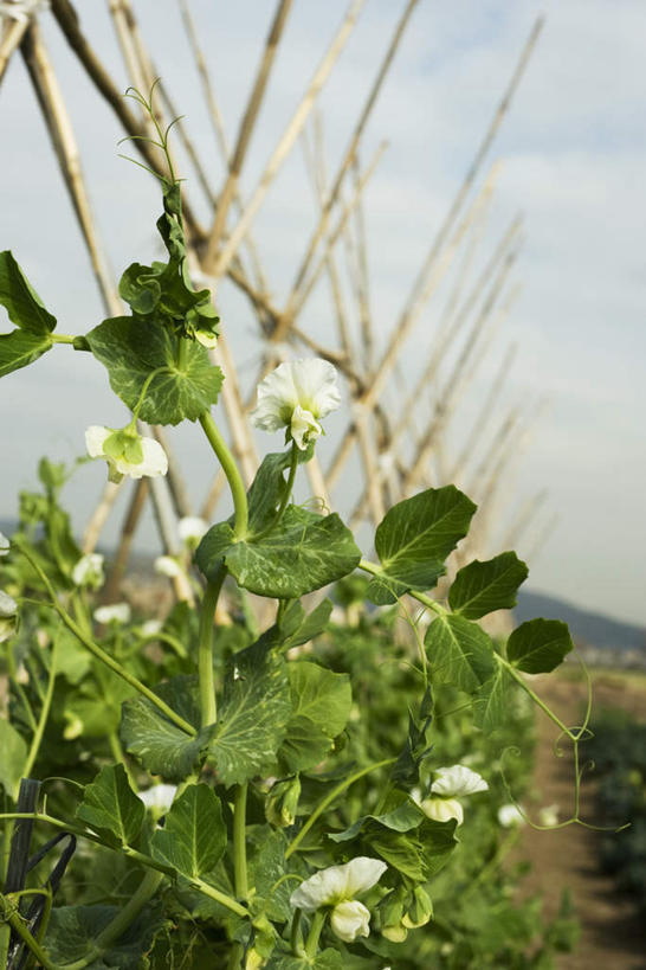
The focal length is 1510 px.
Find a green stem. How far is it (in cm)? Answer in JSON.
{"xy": [498, 656], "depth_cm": 59.8}
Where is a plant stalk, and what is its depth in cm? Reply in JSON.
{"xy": [208, 649], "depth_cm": 56.8}
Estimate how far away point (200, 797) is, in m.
0.528
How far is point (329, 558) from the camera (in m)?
0.548
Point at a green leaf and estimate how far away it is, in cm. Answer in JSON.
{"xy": [283, 554], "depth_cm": 55.3}
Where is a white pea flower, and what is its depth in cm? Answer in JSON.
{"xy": [341, 894], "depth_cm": 53.2}
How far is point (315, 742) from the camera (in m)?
0.607
